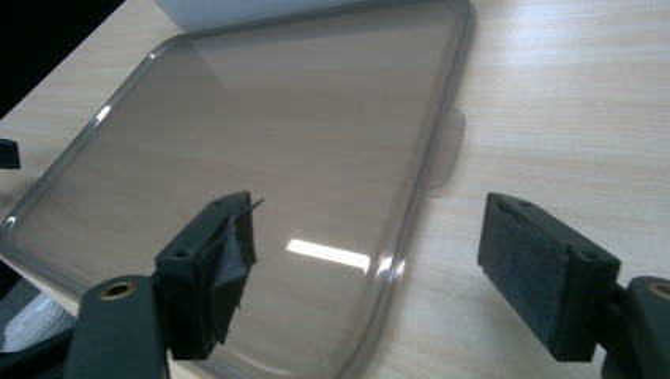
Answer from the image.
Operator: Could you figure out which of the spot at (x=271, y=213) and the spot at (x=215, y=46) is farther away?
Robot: spot at (x=215, y=46)
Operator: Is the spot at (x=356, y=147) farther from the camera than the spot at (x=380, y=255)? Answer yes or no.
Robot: Yes
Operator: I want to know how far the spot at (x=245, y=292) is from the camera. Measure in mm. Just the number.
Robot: 159
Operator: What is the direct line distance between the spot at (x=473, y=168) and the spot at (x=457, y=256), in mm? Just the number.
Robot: 41
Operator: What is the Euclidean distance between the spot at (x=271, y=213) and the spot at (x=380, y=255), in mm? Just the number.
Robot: 64
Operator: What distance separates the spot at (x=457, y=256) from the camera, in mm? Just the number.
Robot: 133
